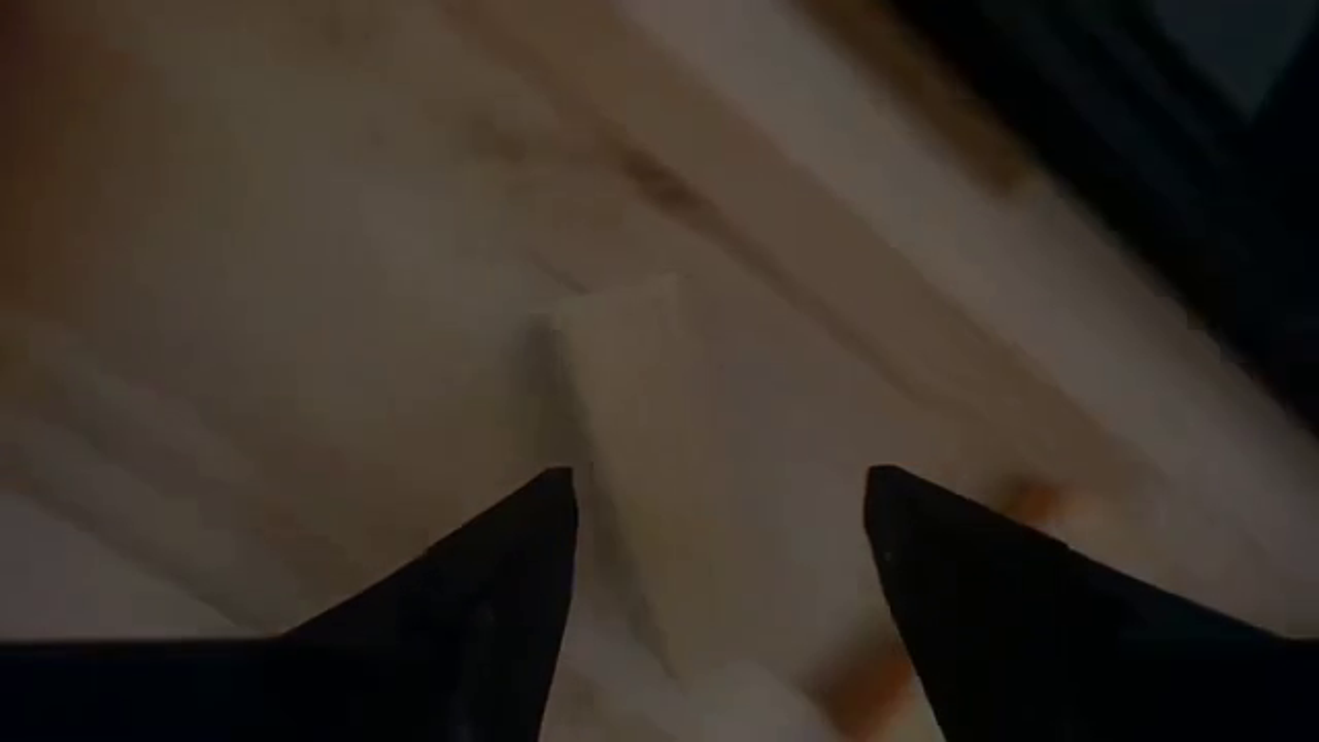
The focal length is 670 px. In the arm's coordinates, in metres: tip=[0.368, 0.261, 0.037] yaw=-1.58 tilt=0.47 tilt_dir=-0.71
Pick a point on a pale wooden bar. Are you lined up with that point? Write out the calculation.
Pale wooden bar: at (629, 413)
Going straight down, the gripper lands at: (683, 475)
Offset right in the image ≈ -0.011 m
Offset up in the image ≈ 0.013 m
Image right, in the arm's axes = (cos(yaw), sin(yaw)) = (cos(-1.58), sin(-1.58)) = (-0.009, -1.000)
Image up, in the arm's axes = (-sin(yaw), cos(yaw)) = (1.000, -0.009)
Move = offset right × image right + offset up × image up = -0.011 × (-0.009, -1.000) + 0.013 × (1.000, -0.009) = (0.013, 0.011) m
Goal = tip + move = (0.368, 0.261) + (0.013, 0.011) = (0.381, 0.272) m
Length of the move = √(0.013² + 0.011²) = 0.017 m
Lined up (within 0.02 m)? 0.017 < 0.02, so yes
